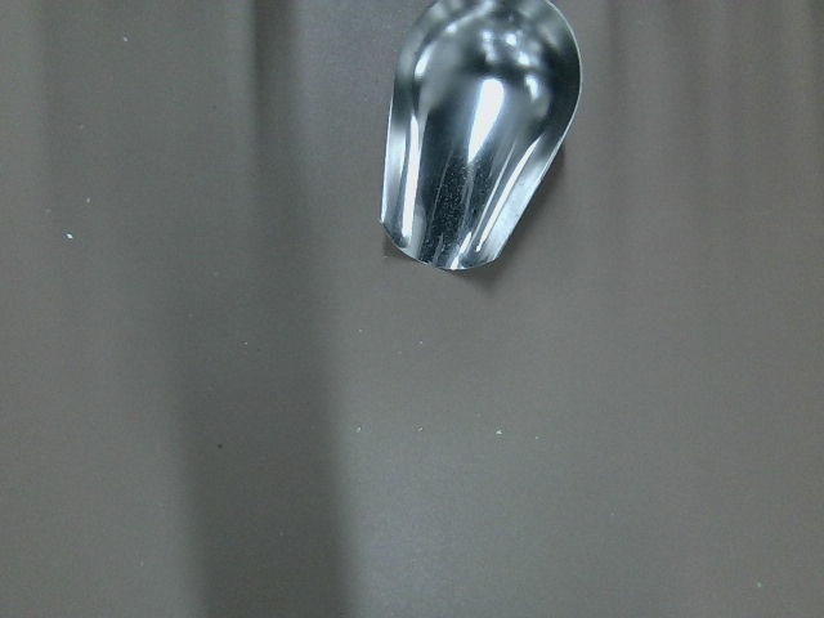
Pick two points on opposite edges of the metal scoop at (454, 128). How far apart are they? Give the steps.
Actual size ≈ 9.2 cm
Edges: (389, 117), (560, 146)
Size in pixels = √((560 - 389)² + (146 - 117)²) = 173 px
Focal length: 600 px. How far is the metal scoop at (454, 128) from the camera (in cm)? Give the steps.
Distance from the camera = focal length × actual size / size in pixels = 600 × 9.2 / 173 = 31.9 cm
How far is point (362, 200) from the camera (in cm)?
34.5
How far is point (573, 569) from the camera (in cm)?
34.8
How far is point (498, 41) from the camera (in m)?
0.31
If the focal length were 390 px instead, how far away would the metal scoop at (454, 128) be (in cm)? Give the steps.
Distance from the camera = focal length × actual size / size in pixels = 390 × 9.2 / 173 = 20.7 cm
